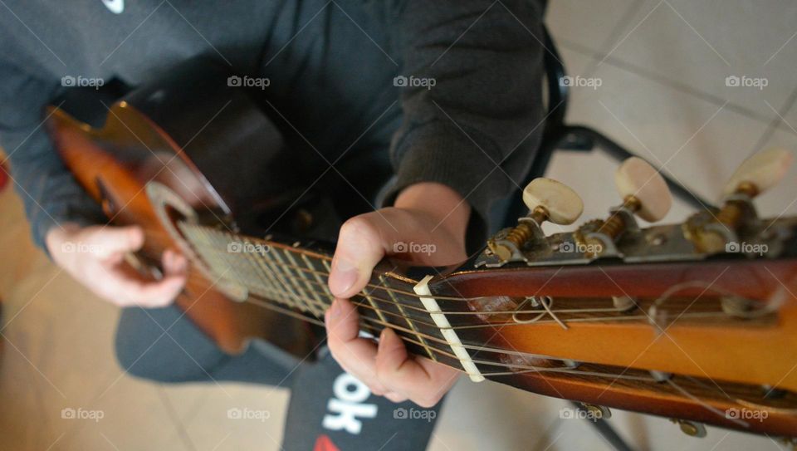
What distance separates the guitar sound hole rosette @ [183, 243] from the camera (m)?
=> Approx. 0.653 m
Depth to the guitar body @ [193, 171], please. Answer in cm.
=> Approx. 56.1 cm
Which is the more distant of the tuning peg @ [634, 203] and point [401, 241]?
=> Point [401, 241]
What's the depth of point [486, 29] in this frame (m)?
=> Approx. 0.510 m
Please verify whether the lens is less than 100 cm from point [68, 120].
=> Yes
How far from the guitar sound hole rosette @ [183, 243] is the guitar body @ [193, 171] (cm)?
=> Approx. 11.2 cm
